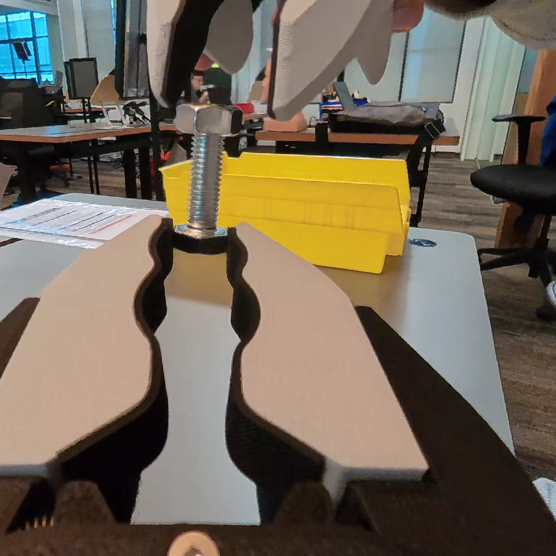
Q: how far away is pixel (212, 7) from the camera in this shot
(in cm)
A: 13.1 centimeters
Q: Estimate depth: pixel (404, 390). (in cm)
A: 8.1 centimeters
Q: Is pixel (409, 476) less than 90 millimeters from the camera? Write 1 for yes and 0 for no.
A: 1
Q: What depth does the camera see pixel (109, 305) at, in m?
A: 0.089 meters
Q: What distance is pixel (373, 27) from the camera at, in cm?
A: 11.6 centimeters
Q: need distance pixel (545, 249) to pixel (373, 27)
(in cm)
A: 252.7 centimeters
